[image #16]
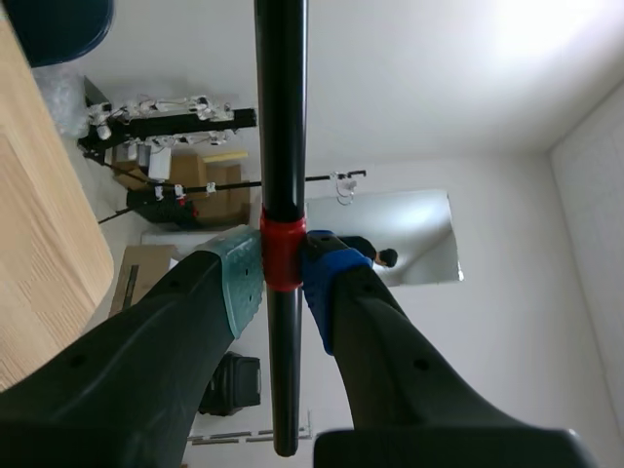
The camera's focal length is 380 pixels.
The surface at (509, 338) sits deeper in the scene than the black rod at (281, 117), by 2.26 metres.
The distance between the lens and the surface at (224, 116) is 1.65 metres.
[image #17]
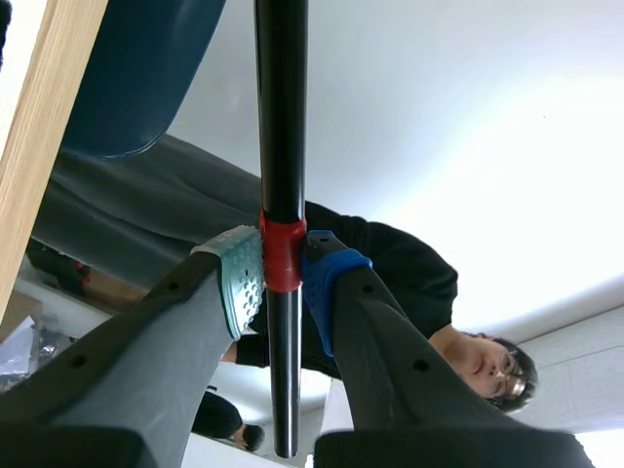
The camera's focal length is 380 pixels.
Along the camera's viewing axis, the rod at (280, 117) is 0.10 metres out.
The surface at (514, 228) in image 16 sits 2.50 metres from the camera.
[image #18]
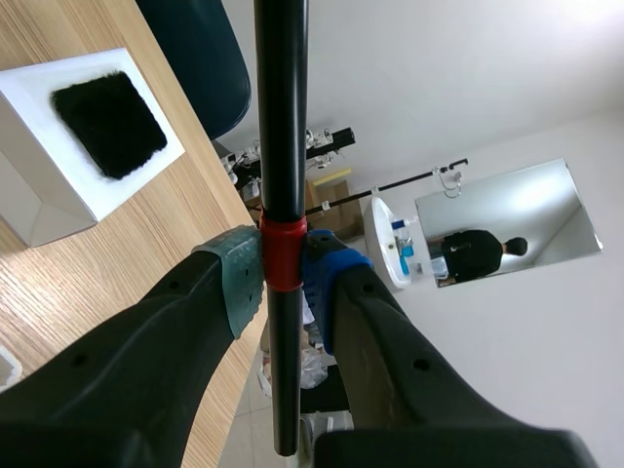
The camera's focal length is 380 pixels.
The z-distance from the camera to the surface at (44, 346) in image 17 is 1.79 metres.
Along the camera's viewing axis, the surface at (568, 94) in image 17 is 1.22 metres out.
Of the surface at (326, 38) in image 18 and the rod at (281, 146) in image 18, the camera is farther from the surface at (326, 38) in image 18.
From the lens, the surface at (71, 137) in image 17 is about 0.44 metres away.
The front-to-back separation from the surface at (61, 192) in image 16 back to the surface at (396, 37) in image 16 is 1.10 metres.
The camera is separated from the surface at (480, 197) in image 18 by 2.47 metres.
